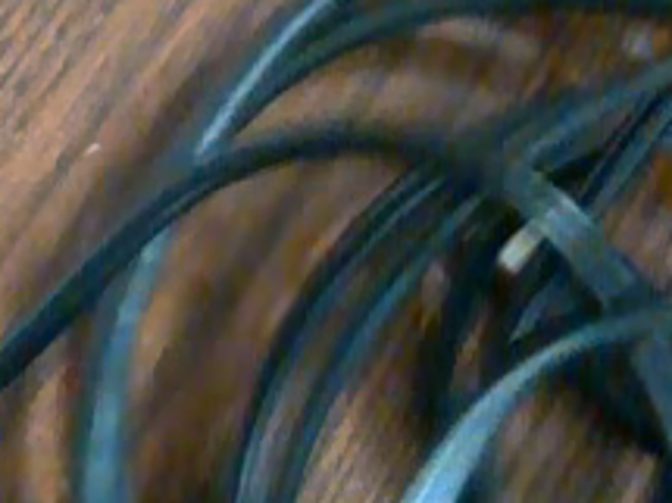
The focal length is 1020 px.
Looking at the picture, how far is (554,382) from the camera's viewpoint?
0.108 metres

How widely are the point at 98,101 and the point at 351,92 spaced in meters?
0.028

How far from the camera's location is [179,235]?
10.7 centimetres

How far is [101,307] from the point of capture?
4.08 inches

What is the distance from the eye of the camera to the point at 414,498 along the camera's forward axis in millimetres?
97

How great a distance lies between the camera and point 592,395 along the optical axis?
0.108 metres

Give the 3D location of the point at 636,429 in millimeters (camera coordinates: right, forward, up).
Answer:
(30, 108, -18)

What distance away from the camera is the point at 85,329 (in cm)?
10.5

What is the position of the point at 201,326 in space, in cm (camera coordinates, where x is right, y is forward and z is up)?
(-1.4, 10.7, -0.8)

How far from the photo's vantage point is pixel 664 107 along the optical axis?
0.111 metres

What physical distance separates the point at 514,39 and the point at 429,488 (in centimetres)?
5.1

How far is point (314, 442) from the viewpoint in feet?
0.333

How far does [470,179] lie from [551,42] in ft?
0.074

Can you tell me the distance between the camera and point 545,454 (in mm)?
108

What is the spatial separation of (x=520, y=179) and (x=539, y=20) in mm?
24

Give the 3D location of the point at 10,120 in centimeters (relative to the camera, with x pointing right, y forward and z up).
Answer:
(-3.6, 10.7, 1.4)
